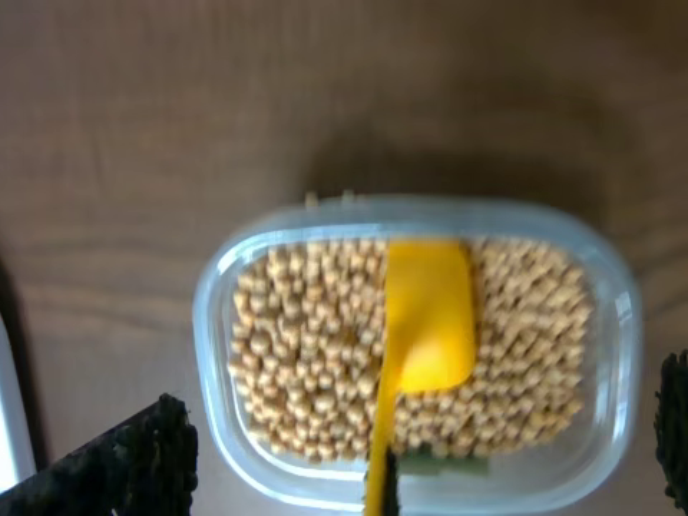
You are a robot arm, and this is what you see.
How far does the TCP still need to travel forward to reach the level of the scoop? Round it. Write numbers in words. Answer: Seven centimetres.
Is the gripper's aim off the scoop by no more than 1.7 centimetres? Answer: No.
